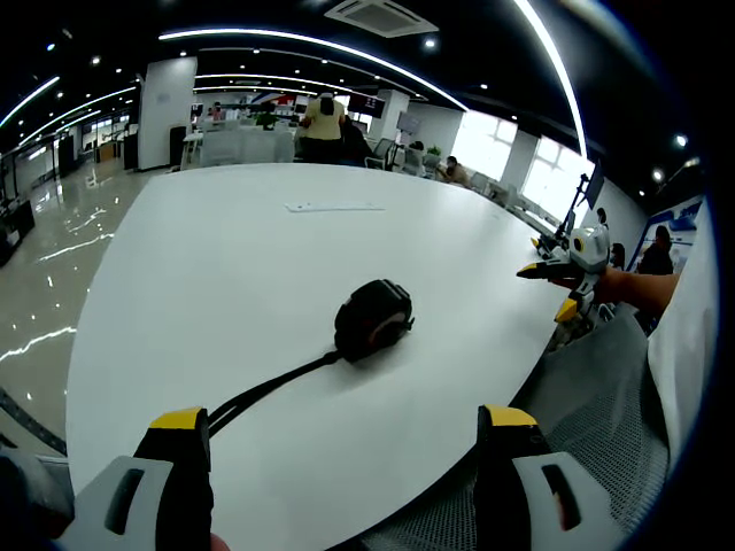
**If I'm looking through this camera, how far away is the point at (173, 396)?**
17.6 centimeters

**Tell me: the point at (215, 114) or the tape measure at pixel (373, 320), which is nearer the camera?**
the tape measure at pixel (373, 320)

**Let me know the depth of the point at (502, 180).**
459.8 centimeters

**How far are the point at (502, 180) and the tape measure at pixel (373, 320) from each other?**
619.6 centimeters

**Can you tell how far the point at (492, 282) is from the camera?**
50.0 centimeters

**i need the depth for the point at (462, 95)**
419.4 centimeters

